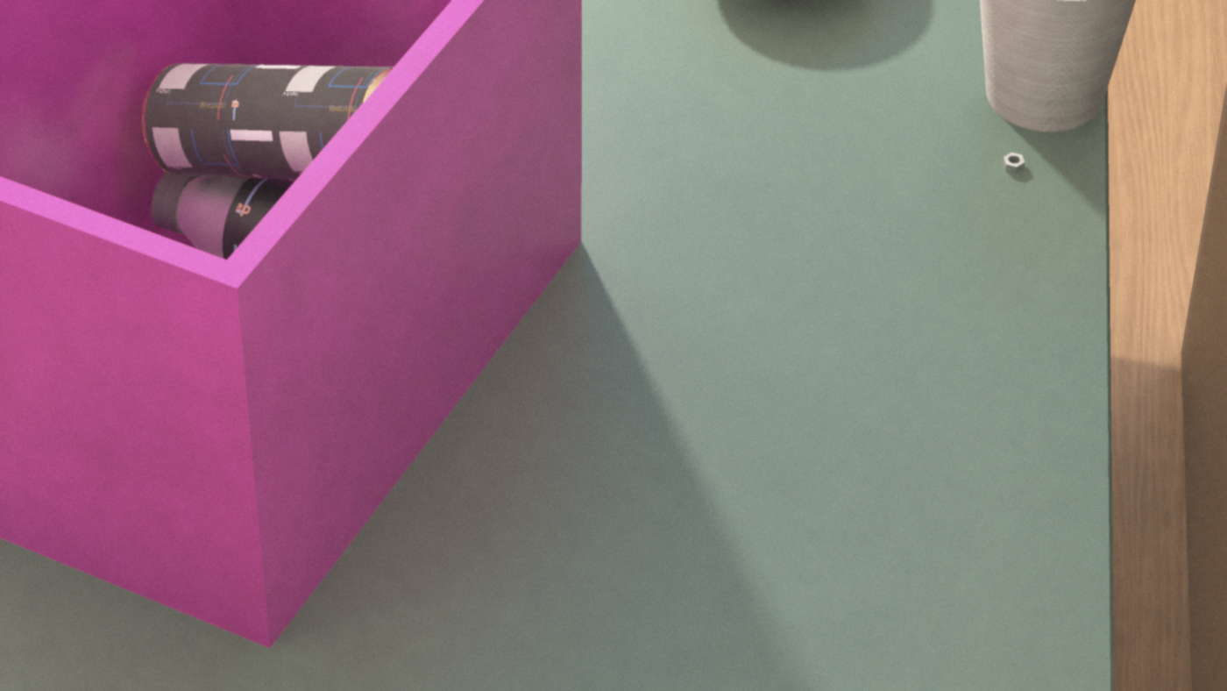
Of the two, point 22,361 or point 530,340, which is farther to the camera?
point 530,340

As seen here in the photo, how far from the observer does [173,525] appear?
1538 mm

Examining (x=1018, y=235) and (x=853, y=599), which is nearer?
(x=853, y=599)

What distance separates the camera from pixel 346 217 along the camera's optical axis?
148.5cm

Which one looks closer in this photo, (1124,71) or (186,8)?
(186,8)

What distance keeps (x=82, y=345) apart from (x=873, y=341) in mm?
414

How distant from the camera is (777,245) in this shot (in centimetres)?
175.4

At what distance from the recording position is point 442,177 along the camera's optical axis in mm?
1565

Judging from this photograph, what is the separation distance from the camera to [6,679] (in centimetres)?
155.0

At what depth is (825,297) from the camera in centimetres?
172.8

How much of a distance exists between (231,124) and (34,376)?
0.181 m

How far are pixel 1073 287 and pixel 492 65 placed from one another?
13.26 inches

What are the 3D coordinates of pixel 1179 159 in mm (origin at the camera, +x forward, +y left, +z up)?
(2831, -454, 150)

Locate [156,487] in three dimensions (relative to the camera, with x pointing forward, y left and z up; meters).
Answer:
(1.526, 0.198, -0.062)

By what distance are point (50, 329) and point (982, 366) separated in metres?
0.464

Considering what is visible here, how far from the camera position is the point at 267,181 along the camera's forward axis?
167.6 centimetres

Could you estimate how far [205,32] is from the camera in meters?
1.728
